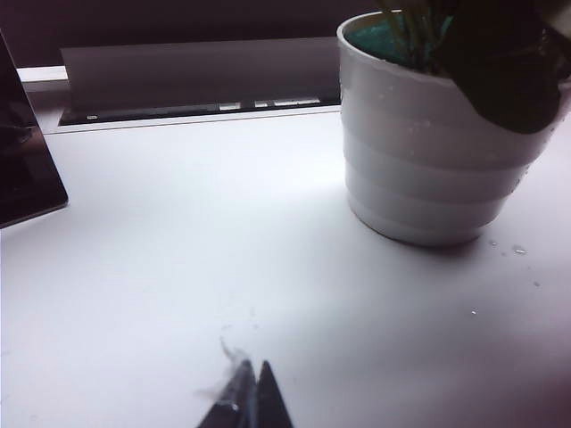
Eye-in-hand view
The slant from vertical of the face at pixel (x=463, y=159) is 12 deg.
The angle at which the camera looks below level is 38 deg.
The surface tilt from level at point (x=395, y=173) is 80 deg.
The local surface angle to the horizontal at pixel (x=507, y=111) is 66 deg.
